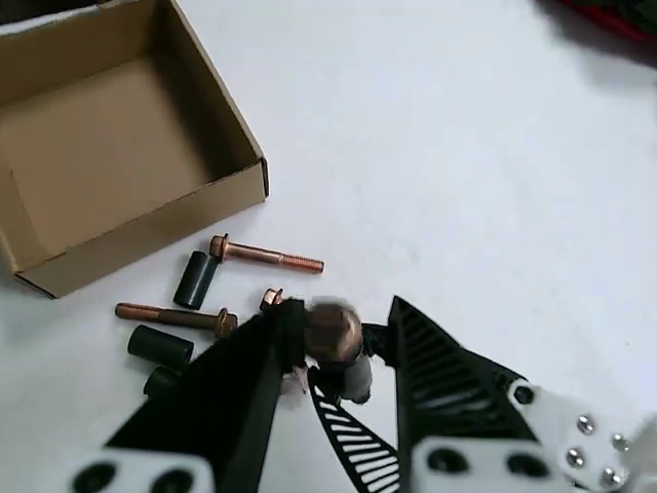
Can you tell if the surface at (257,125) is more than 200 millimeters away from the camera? yes
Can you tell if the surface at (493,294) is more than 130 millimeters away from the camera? yes
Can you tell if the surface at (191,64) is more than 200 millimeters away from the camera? yes
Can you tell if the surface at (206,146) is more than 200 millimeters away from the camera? yes
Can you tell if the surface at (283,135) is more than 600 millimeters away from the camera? no
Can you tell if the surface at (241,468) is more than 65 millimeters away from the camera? yes
